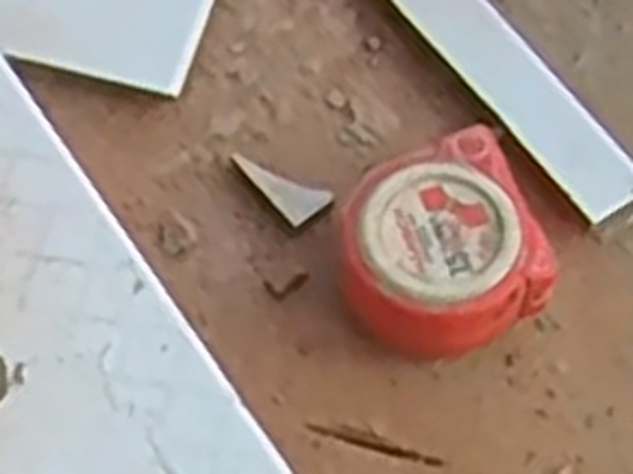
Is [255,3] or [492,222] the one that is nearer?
[492,222]

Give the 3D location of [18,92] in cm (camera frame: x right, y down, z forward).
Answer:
(-12.1, -5.9, 57.3)

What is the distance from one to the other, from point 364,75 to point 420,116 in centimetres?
3.2

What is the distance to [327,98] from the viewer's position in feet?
1.980

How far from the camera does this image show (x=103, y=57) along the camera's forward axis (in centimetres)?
60.2

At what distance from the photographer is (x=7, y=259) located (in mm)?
543

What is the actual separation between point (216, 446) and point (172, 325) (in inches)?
1.97

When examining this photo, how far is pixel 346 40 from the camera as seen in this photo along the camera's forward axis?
24.16 inches

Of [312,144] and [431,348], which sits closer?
[431,348]

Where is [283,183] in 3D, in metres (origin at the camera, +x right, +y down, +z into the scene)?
(-0.013, -0.022, 0.577)

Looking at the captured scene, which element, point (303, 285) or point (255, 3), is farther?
point (255, 3)

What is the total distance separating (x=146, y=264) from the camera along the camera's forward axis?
21.36 inches

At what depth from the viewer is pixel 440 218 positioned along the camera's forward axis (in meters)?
0.532

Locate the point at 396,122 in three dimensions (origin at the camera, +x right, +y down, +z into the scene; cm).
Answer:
(3.4, -4.8, 59.5)

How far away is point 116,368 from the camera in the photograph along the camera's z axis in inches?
20.61

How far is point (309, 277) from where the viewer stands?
0.565m

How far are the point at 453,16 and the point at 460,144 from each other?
3.17 inches

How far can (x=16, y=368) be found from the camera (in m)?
0.525

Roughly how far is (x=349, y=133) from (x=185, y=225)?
0.257 feet

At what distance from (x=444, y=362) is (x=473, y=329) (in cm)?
2.7

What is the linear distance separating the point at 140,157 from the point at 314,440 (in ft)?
0.474
